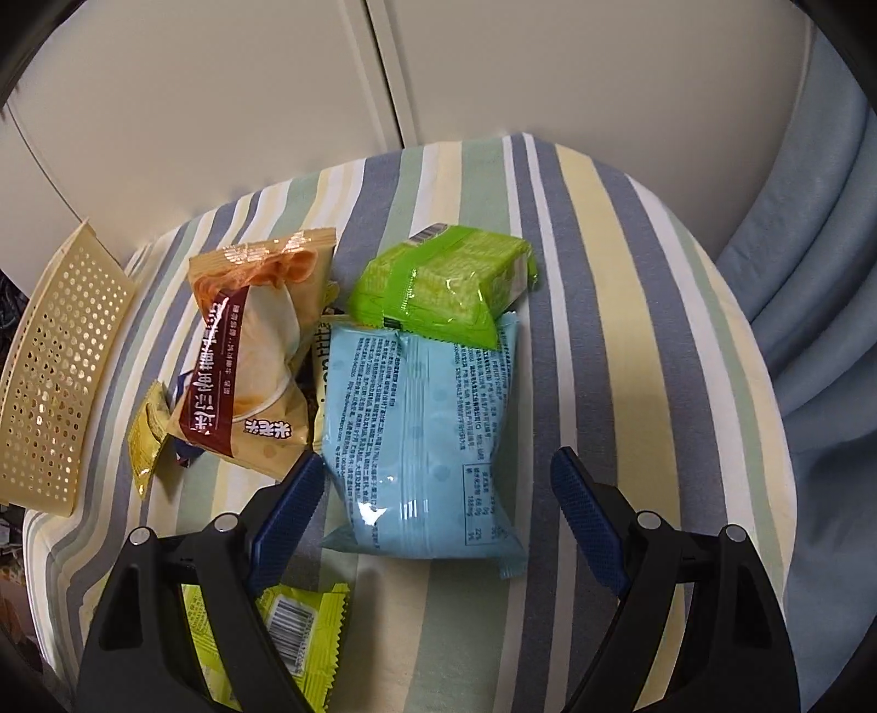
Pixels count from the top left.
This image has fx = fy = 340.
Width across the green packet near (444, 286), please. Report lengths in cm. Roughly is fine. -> 7
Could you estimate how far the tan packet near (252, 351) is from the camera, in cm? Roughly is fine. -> 11
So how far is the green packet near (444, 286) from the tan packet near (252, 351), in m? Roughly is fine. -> 0.08
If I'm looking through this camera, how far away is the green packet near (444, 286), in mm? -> 127
